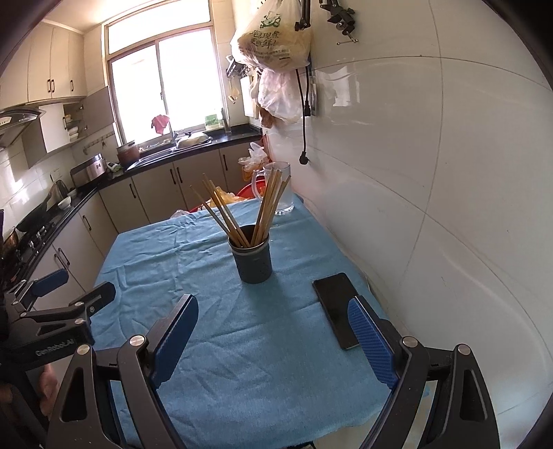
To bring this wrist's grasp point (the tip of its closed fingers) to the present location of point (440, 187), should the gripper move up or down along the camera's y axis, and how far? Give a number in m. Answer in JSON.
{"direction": "up", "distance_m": 0.128}

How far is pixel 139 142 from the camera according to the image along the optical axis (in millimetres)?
1717

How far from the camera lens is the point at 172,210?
1.618 metres

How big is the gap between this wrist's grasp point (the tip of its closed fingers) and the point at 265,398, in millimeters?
237

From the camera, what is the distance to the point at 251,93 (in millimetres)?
899

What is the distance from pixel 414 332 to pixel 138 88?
8.574 feet

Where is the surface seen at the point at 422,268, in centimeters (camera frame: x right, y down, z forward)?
(32.1, 6.5, 37.0)

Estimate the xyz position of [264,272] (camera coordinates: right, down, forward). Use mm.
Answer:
(-16, 70, 439)

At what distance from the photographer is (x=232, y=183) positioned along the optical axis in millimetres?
1633

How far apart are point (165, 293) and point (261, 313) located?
234mm

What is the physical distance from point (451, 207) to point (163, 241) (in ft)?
2.419

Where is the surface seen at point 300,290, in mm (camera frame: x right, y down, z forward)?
(58, 106, 419)

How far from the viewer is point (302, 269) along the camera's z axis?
0.467m

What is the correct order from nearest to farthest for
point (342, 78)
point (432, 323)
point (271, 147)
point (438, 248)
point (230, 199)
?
point (438, 248), point (432, 323), point (342, 78), point (230, 199), point (271, 147)

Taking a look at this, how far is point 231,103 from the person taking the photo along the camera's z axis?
1.667 meters

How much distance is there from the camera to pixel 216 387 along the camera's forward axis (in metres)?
0.268

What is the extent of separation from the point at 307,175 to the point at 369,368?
0.780 metres

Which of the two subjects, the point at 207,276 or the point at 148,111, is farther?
the point at 148,111

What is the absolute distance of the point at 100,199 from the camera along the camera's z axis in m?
1.311

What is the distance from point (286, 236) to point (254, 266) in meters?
0.179

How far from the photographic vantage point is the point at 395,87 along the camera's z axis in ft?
0.928

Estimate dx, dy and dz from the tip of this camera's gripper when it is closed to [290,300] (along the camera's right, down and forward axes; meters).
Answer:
(0.034, 0.085, 0.274)

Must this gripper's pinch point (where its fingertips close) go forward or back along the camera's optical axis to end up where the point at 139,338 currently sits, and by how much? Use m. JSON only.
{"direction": "back", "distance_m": 0.058}

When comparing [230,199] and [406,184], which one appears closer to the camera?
[406,184]

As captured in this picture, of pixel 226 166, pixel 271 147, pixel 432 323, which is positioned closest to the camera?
pixel 432 323

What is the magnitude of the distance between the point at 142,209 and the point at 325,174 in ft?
4.943

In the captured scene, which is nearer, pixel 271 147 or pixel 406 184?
pixel 406 184
